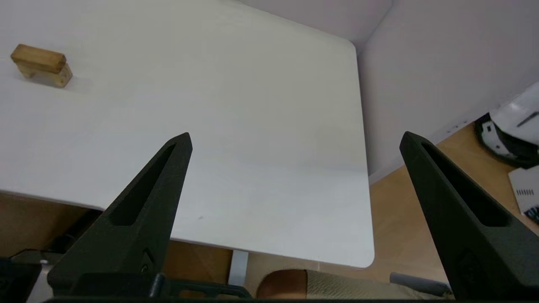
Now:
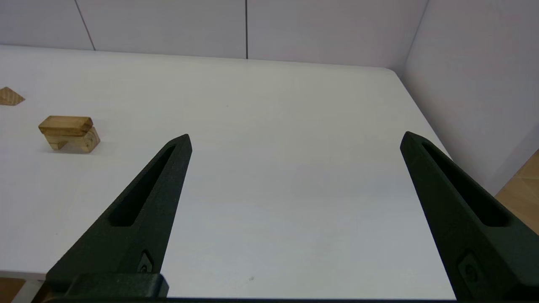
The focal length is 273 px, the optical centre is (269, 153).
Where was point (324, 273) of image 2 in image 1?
[244, 218]
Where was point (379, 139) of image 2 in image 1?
[314, 119]
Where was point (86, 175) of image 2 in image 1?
[64, 112]
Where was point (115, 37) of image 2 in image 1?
out of view
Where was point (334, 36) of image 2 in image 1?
[309, 0]
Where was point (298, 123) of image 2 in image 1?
[254, 90]
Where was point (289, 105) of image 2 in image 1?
[250, 68]
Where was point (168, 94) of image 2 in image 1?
[138, 28]
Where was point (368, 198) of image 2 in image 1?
[289, 168]
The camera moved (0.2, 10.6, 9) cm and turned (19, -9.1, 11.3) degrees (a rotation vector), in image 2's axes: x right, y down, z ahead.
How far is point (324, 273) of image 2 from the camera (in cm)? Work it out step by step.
Same point in image 1: (244, 218)
Lens distortion: small
Corrected for the turn = (244, 218) rotated by (-19, 9.1, -11.3) degrees = (312, 326)
Disparity in y = 326 - 273 = 53 px
Pixels from centre = 326 - 153 = 173 px
Depth = (focal length * move down - pixels from centre * move ahead) / disparity = (273 * 10.6 - 173 * 9) / 53 = (2893.8 - 1557) / 53 = 1336.8 / 53 = 25.2 cm
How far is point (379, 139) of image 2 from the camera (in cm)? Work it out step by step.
Same point in image 1: (314, 119)
Lens distortion: small
Corrected for the turn = (314, 119) rotated by (-19, 9.1, -11.3) degrees = (362, 197)
Disparity in y = 197 - 139 = 58 px
Pixels from centre = 197 - 153 = 44 px
Depth = (focal length * move down - pixels from centre * move ahead) / disparity = (273 * 10.6 - 44 * 9) / 58 = (2893.8 - 396) / 58 = 2497.8 / 58 = 43.1 cm
